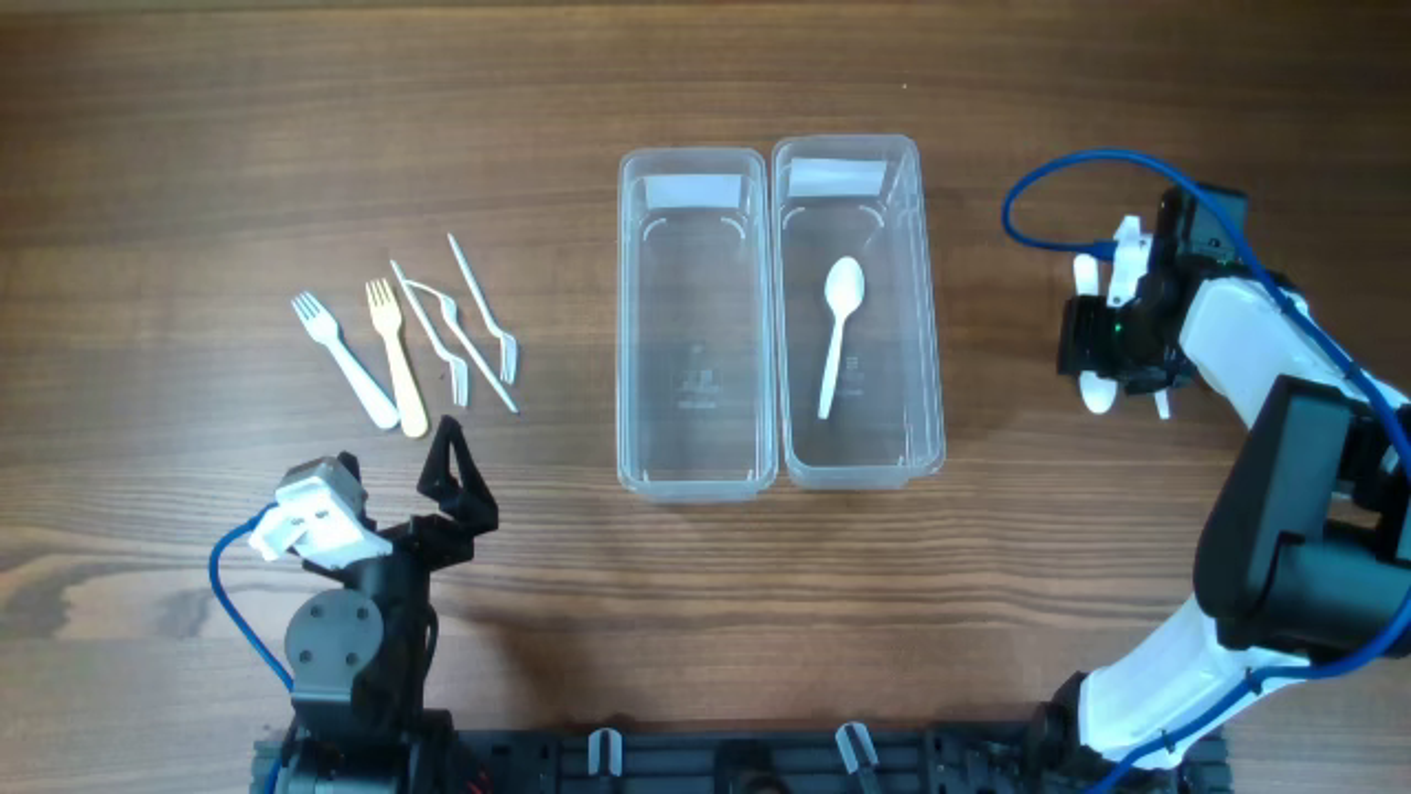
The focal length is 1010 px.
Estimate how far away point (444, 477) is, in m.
0.678
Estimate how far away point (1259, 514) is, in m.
0.483
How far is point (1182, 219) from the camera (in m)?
0.761
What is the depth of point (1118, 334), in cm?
81.8
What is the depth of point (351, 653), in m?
0.575
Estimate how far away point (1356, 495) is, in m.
0.518
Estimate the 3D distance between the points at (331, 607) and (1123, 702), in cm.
49.3
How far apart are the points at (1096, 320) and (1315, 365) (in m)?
0.324
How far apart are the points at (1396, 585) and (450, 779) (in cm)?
58.0
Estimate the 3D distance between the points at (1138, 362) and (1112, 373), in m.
0.038
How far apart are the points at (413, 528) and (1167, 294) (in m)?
0.534
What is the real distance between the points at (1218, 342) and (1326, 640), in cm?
20.7
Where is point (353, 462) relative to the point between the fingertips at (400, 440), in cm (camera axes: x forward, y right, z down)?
1.7, -4.1, 1.8
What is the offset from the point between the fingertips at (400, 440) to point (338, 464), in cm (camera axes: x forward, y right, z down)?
0.0, -4.7, 1.8
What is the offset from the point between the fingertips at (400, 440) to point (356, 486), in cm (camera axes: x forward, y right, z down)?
1.2, -3.7, 3.6
